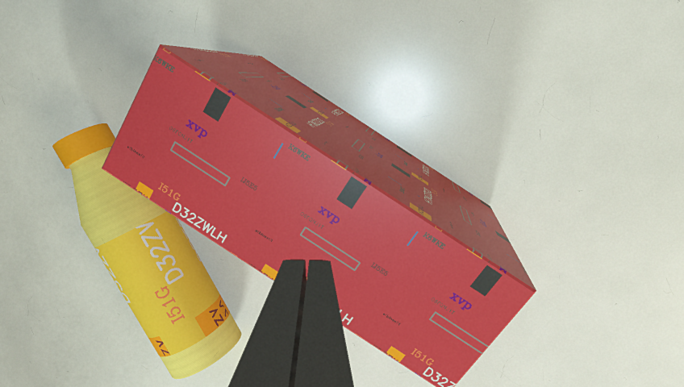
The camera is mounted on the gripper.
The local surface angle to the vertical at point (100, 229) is 86°.
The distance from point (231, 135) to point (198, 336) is 0.146 metres.
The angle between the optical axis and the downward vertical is 16°.
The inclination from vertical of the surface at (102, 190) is 61°.
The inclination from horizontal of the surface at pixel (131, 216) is 41°.
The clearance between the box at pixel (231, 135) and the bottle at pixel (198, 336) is 0.042 metres.
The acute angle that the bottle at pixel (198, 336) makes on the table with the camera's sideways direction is 63°.
